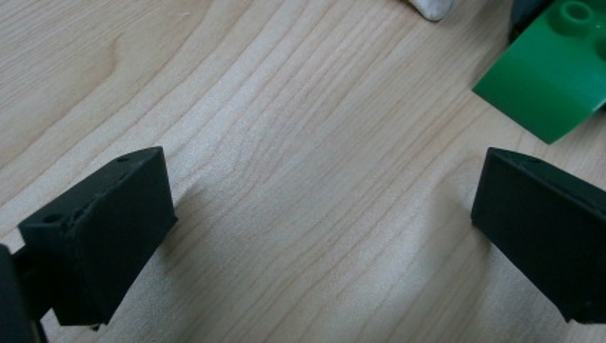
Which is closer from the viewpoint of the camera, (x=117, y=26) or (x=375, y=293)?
(x=375, y=293)

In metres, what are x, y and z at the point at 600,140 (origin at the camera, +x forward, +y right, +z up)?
(0.108, 0.104, 0.011)

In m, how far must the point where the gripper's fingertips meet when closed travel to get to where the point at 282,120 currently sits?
0.02

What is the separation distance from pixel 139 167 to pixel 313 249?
52 millimetres

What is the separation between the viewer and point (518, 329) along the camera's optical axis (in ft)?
0.28

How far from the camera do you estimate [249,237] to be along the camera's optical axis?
3.69 inches

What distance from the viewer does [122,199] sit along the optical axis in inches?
2.58

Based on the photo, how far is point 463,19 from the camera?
12.7 centimetres

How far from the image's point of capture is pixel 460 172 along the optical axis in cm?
10.2

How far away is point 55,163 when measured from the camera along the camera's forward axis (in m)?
0.10

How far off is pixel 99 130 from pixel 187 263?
0.186ft

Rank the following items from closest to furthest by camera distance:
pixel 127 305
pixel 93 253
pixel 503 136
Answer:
1. pixel 93 253
2. pixel 127 305
3. pixel 503 136

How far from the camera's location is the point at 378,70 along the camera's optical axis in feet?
0.38

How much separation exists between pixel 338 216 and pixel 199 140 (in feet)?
0.17

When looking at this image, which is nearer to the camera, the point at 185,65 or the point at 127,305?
the point at 127,305

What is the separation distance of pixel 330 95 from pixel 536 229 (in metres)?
0.07

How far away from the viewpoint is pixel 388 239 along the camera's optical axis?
0.309ft

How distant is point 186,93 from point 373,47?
0.239 feet

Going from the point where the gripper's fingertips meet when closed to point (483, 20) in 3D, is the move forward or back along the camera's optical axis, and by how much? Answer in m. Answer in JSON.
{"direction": "forward", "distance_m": 0.019}

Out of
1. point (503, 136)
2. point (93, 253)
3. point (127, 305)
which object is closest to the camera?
point (93, 253)

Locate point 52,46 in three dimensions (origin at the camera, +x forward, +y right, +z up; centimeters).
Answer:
(11.8, -9.6, 4.8)

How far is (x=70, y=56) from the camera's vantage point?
116 mm

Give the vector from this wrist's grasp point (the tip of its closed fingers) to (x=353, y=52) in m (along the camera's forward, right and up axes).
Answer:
(0.012, 0.015, 0.042)

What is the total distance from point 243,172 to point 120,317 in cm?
5.3

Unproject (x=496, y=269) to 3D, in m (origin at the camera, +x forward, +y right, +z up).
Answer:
(0.091, 0.057, -0.029)

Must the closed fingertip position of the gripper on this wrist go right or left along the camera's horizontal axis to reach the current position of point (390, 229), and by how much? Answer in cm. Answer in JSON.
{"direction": "right", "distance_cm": 2.2}

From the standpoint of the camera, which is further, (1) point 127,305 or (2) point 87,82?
(2) point 87,82
